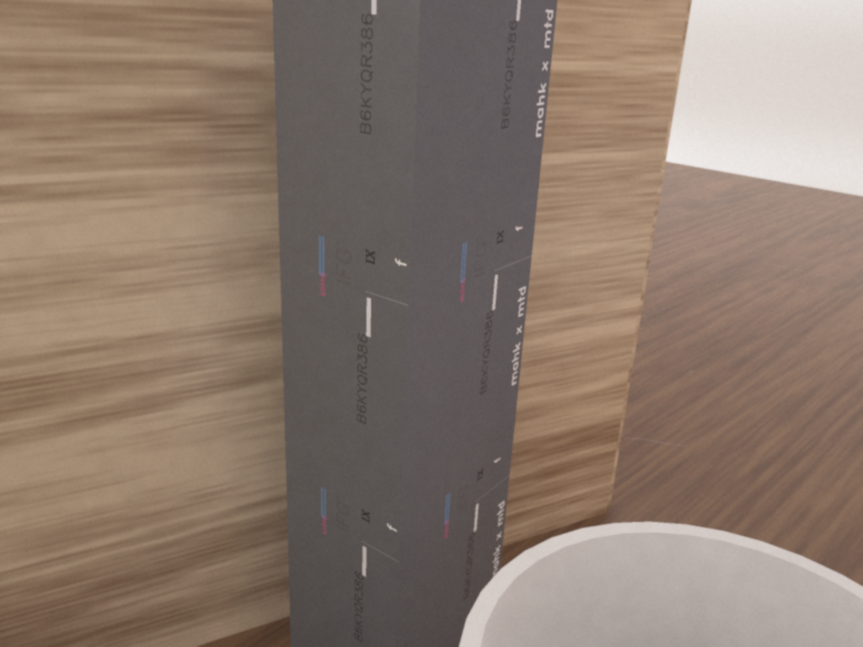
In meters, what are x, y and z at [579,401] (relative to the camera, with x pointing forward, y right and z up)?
(0.278, 0.054, -0.028)

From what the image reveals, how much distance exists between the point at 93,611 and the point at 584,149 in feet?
0.65

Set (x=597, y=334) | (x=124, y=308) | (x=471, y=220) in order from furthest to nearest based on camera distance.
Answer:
(x=597, y=334), (x=124, y=308), (x=471, y=220)

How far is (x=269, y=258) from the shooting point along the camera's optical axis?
20.2cm

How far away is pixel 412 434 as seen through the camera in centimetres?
16.6

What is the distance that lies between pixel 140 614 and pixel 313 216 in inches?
5.35

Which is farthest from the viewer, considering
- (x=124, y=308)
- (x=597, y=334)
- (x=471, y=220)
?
(x=597, y=334)

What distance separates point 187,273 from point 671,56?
16.2cm

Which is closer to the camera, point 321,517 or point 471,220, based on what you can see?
point 471,220

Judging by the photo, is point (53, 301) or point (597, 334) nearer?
point (53, 301)

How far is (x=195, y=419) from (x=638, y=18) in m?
0.17

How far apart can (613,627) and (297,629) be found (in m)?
0.10

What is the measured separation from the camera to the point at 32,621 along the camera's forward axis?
0.21 metres

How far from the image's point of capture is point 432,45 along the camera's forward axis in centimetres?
13.7

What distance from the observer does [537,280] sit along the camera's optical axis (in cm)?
24.8

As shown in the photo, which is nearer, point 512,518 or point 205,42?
point 205,42

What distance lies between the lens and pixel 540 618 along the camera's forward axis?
0.14 meters

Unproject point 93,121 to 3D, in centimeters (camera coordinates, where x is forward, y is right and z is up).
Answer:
(17.1, -7.5, 4.5)

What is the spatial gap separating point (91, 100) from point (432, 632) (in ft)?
0.50

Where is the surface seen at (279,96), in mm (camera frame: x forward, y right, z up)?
(158, -31, 47)

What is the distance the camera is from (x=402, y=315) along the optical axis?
154mm

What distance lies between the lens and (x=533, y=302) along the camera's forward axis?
0.25 metres

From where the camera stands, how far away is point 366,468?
174 mm
